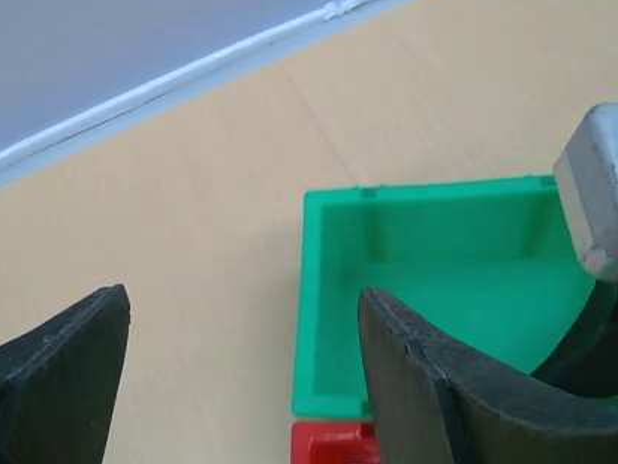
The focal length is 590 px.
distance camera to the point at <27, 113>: 45 centimeters
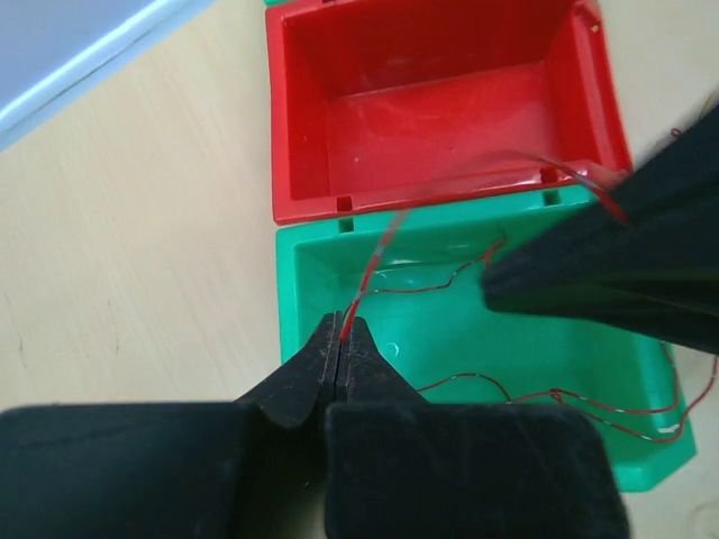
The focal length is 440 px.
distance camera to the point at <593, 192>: 18 centimeters
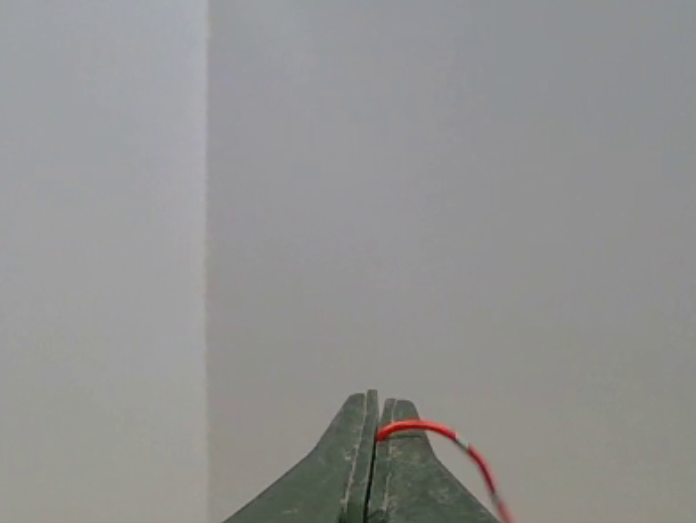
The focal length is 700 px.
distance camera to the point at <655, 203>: 55 centimeters
